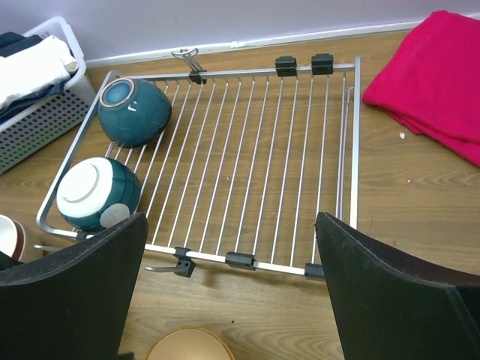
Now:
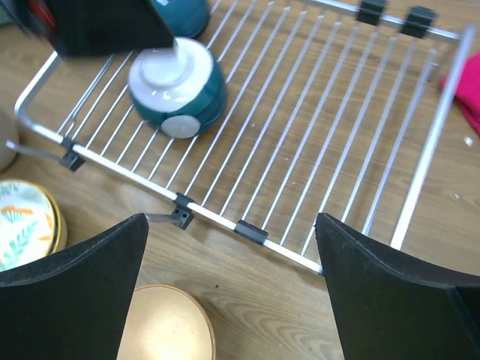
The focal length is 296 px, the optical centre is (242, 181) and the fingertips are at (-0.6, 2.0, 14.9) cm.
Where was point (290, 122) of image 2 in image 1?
[252, 167]
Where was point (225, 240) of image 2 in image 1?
[228, 279]
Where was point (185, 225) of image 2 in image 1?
[189, 272]
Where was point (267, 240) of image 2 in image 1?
[257, 262]
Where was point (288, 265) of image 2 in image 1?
[288, 284]
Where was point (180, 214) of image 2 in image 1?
[183, 265]
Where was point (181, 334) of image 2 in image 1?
out of view
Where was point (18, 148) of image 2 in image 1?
[43, 247]
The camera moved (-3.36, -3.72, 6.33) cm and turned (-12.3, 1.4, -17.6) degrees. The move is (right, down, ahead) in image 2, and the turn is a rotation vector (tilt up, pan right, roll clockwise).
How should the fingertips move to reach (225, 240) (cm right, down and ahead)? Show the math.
Same point in image 1: (228, 279)
Lens distortion: small
Without the rotation = (228, 279) rotated by (12.3, -1.4, 17.6) degrees = (203, 204)
Disparity in y = 204 - 240 = -36 px
Pixels from centre = 204 - 181 = 23 px
Depth = (focal length · move down - pixels from centre · move ahead) / disparity = (296 · (-3.72) - 23 · 6.33) / (-36) = (-1101.12 - 145.59) / (-36) = -1246.71 / (-36) = 34.6 cm
Right of the camera = (x - centre x) · depth / focal length = (225 - 242) · 34.6 / 296 = -2.0 cm
Down from the camera = (y - centre y) · depth / focal length = (240 - 181) · 34.6 / 296 = 6.9 cm
From the fingertips = (right, down, depth) - fingertips = (-2.0, 6.9, 34.6) - (-0.6, 2.0, 14.9) = (-1.4, 4.9, 19.7) cm
If I closed now, would that point be between the fingertips? no
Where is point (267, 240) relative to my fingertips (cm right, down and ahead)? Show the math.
Same point in image 1: (257, 262)
Lens distortion: small
Without the rotation = (257, 262) rotated by (12.3, -1.4, 17.6) degrees = (235, 197)
Disparity in y = 197 - 240 = -43 px
Pixels from centre = 197 - 181 = 16 px
Depth = (focal length · move down - pixels from centre · move ahead) / disparity = (296 · (-3.72) - 16 · 6.33) / (-43) = (-1101.12 - 101.28) / (-43) = -1202.4 / (-43) = 28.0 cm
Right of the camera = (x - centre x) · depth / focal length = (267 - 242) · 28.0 / 296 = 2.4 cm
Down from the camera = (y - centre y) · depth / focal length = (240 - 181) · 28.0 / 296 = 5.6 cm
From the fingertips = (right, down, depth) - fingertips = (2.4, 5.6, 28.0) - (-0.6, 2.0, 14.9) = (3.0, 3.6, 13.1) cm
If I closed now, would that point be between the fingertips? no
